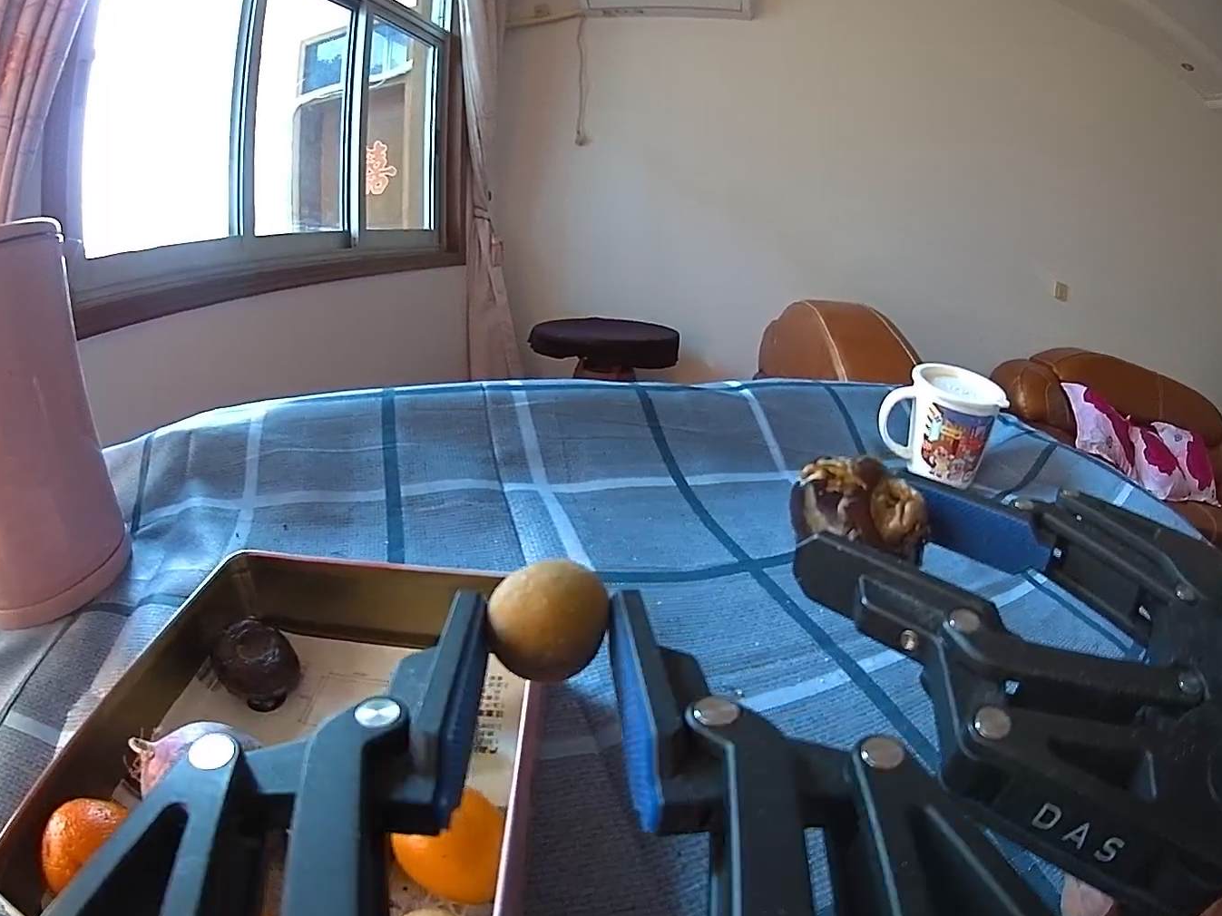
Query: To move the white mug off the picture by the shortest route, should it be slid left or right?
Result: right
Query: In a coordinate system for this image where y increases upward, would the white mug get a lower y value than the tan round fruit at pixel column 551, row 609?
Result: no
Query: If this camera image were flipped horizontally once, which side of the tan round fruit at pixel column 551, row 609 would the white mug be on: left or right?
Result: left
Query: Relative to the dark wrinkled fruit at pixel column 253, row 658, is steering to the right a move away from or toward it?
Result: away from
Query: If this photo were mirrored by mistake, on which side of the tan round fruit at pixel column 551, row 609 would the dark wrinkled fruit at pixel column 253, row 658 appear, right or left?
Result: right
